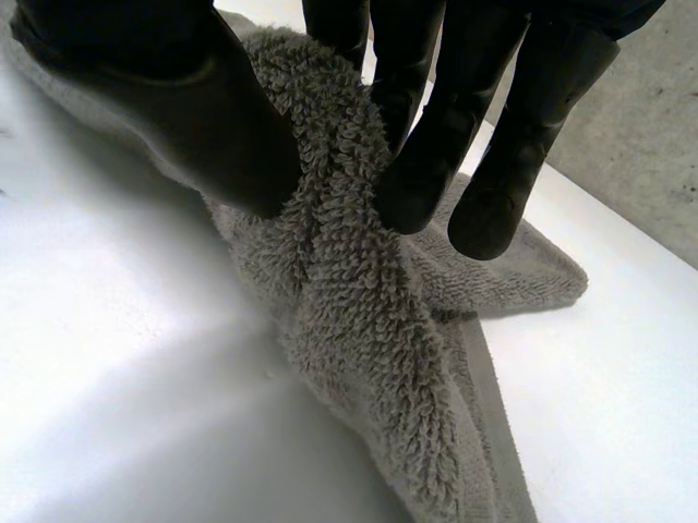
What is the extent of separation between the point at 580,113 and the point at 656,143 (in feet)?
0.351

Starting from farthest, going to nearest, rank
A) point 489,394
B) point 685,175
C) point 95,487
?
point 685,175
point 489,394
point 95,487

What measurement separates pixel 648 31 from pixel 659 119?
0.114m

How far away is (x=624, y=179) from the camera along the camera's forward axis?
60.7 centimetres

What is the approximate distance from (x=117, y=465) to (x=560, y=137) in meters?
0.700

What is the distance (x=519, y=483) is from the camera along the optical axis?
0.177 metres

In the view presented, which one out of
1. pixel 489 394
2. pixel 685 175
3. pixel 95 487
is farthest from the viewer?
pixel 685 175

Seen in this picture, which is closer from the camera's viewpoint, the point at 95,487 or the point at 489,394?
the point at 95,487

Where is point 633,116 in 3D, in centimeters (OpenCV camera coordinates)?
(39.6, -19.6, 58.5)

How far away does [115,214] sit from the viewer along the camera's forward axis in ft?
0.667

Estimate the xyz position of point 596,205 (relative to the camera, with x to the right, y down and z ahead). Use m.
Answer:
(0.357, -0.075, 0.607)

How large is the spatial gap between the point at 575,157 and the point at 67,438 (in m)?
0.702

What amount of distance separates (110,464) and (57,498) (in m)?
0.015

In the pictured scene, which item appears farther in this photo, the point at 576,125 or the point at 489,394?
the point at 576,125

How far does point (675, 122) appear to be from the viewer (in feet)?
1.823

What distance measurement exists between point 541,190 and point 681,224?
199 millimetres

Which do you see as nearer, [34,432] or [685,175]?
[34,432]

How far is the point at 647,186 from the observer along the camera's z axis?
59.0 cm

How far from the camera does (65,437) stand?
0.445ft

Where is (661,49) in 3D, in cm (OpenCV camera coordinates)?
(40.9, -27.0, 55.0)

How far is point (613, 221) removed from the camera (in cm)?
57.7

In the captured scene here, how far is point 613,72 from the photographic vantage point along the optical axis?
59.0cm

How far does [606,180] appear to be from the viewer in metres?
0.623
